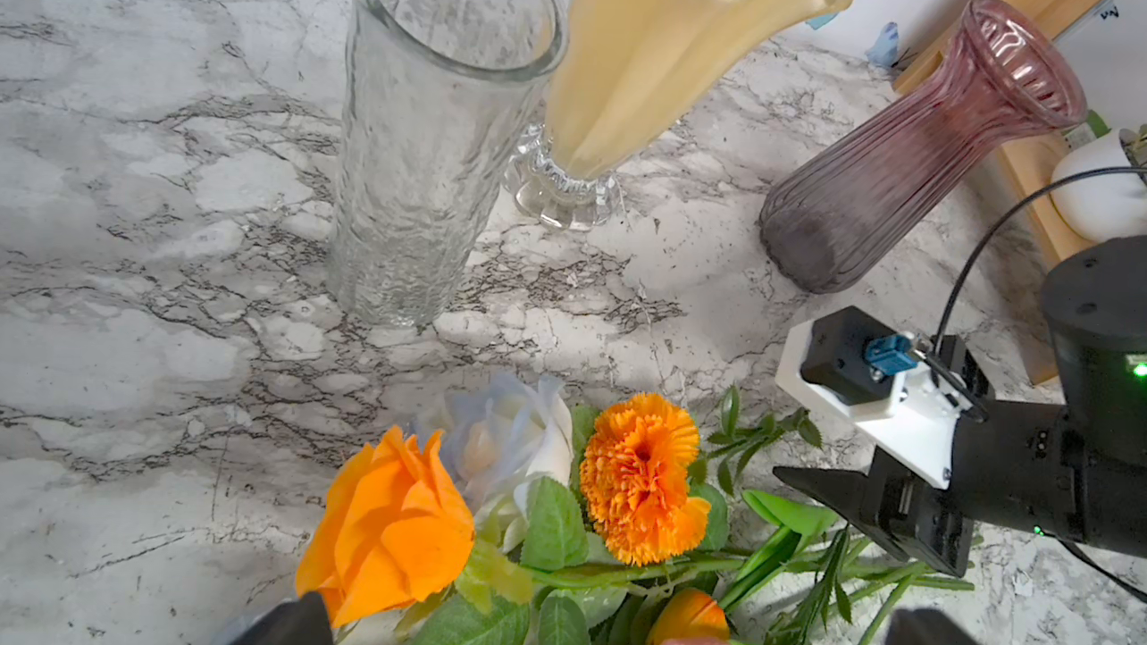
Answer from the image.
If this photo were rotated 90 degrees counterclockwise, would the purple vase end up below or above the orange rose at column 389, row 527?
above
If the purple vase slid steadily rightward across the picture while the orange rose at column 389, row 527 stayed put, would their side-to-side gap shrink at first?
no
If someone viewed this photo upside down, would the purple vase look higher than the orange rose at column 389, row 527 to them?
no
